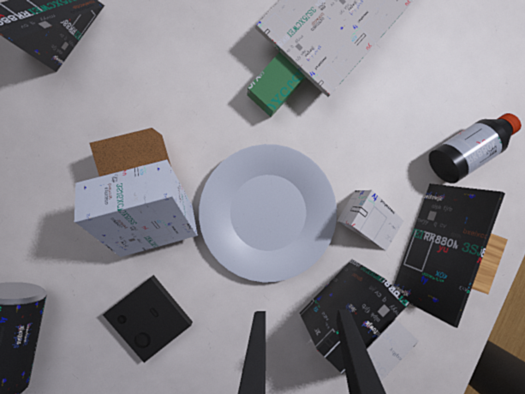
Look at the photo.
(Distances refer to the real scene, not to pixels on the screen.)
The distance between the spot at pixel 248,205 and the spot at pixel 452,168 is 10.6 inches.
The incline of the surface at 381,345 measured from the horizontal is 31 degrees.
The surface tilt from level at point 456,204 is 68 degrees.
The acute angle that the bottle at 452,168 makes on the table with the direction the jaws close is 32 degrees.
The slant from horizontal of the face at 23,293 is 90 degrees.
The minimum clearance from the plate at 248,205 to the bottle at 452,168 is 5.7 inches.
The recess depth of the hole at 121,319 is 0.3 inches.
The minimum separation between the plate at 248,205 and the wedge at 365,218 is 0.2 inches.
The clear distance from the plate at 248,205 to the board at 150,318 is 3.1 inches.
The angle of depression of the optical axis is 86 degrees.
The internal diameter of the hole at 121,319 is 0.5 inches.
